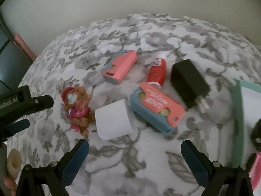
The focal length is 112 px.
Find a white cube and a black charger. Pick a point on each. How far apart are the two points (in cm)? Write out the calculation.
White cube: at (113, 122), depth ≈ 12.7 cm
Black charger: at (189, 82), depth ≈ 11.3 cm
Offset across the image ≈ 9.6 cm
Depth offset = 12.7 - 11.3 = 1.4 cm
Straight-line distance = √(offset across the image² + depth offset²) = √(9.6² + 1.4²) = 9.7 cm
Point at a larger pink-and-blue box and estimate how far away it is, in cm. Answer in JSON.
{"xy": [157, 109], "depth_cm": 12.7}
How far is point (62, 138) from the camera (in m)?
0.162
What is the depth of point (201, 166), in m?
0.063
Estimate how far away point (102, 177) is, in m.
0.124
